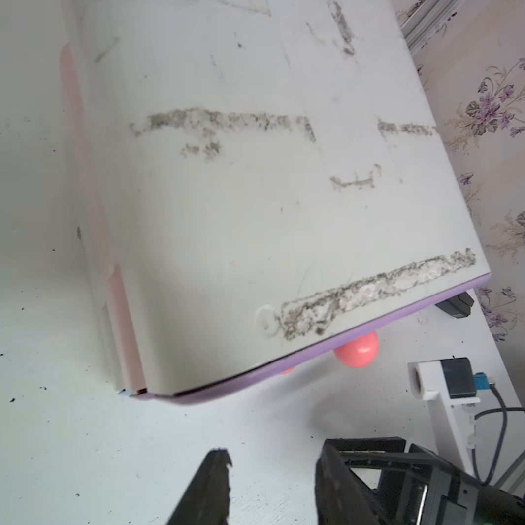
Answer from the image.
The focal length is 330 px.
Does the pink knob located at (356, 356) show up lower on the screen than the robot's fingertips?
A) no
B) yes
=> A)
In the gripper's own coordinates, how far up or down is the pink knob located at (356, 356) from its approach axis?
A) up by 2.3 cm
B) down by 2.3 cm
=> B)
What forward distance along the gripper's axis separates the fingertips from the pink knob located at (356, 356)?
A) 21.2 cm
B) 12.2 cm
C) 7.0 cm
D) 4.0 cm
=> C)
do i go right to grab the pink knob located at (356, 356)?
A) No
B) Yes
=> B)
